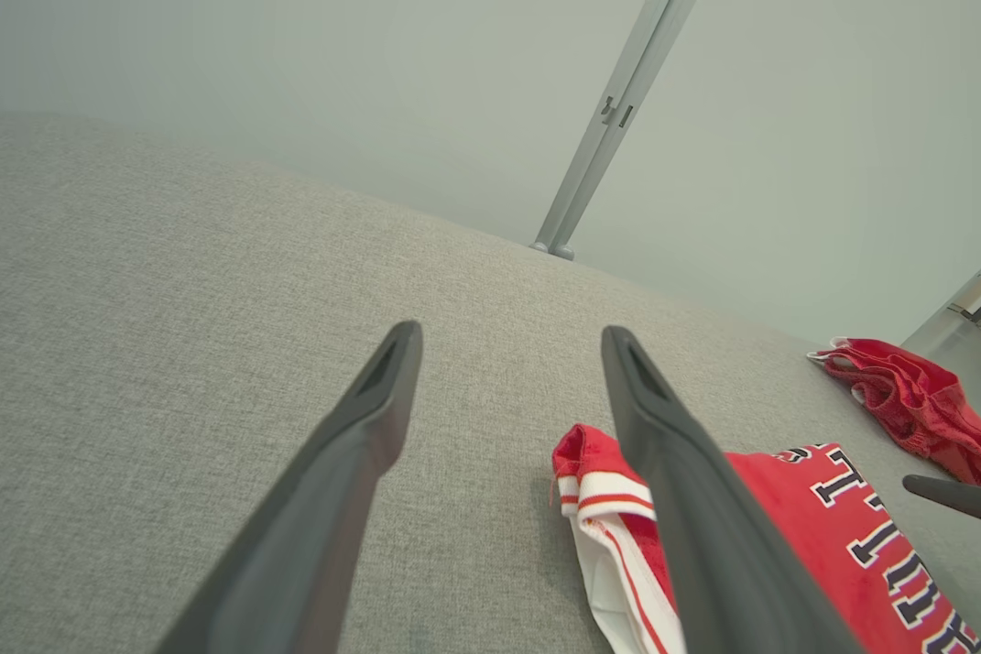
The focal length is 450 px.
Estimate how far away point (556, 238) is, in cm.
79.8
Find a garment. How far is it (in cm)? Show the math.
Pixel: (907, 390)
Edge pixels: (894, 439), (956, 377)
Size in the image = √((956 − 894)² + (439 − 377)²) = 88 px
Actual size ≈ 7.7 cm
Distance = focal length × actual size / size in the image = 450 × 7.7 / 88 = 39.4 cm
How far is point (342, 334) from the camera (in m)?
0.252
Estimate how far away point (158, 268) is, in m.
0.242
